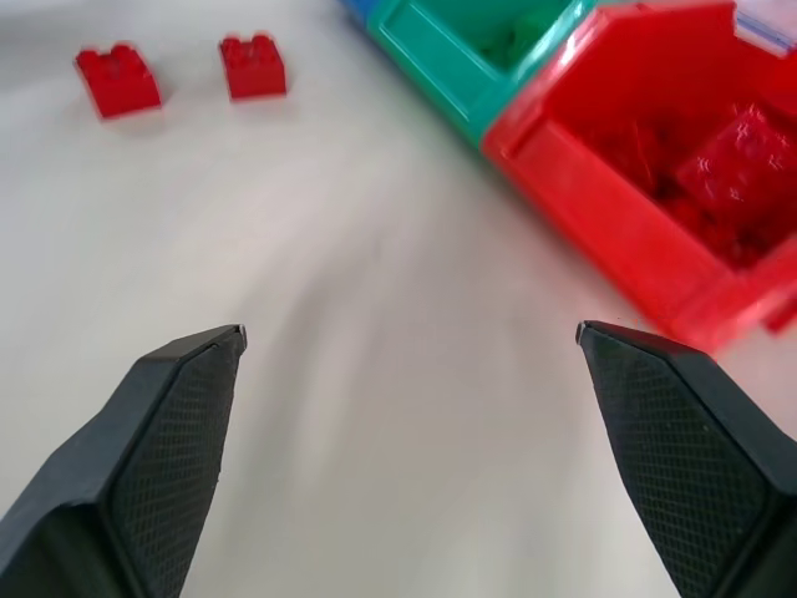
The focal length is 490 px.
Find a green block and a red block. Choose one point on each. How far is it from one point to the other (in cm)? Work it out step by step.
Green block: at (471, 52), depth: about 23.5 cm
Red block: at (117, 77), depth: about 24.2 cm
Difference in the image plane: about 17.4 cm
Depth difference = 24.2 - 23.5 = 0.7 cm
Total distance = sqrt(difference in the image plane^2 + depth difference^2) = sqrt(17.4^2 + 0.7^2) = 17.4 cm
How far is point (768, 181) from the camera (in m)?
0.20
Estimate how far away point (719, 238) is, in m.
0.20
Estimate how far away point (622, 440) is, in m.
0.09
